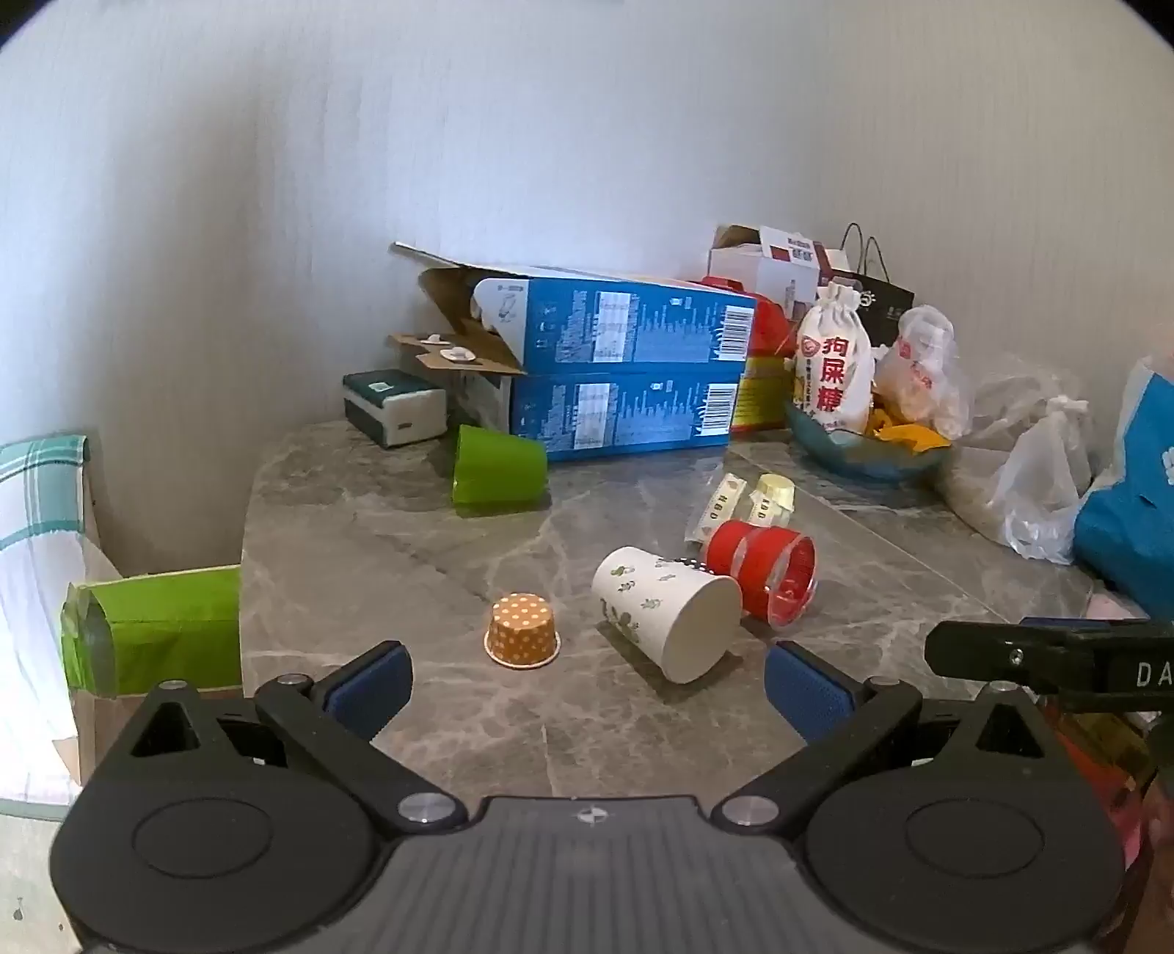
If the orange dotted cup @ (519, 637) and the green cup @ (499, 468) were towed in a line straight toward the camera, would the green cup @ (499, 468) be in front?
no

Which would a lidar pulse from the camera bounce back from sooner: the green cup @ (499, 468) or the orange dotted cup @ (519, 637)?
the orange dotted cup

